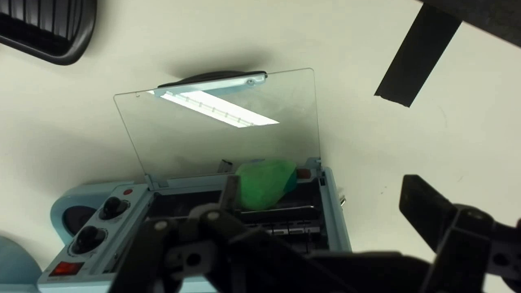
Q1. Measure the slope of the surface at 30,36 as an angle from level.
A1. About 61 deg.

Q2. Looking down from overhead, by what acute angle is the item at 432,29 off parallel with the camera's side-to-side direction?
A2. About 72 deg.

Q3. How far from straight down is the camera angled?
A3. About 29 deg.

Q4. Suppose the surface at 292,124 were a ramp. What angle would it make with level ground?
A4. About 0 deg.

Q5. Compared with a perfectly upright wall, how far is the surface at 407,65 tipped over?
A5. About 89 deg.

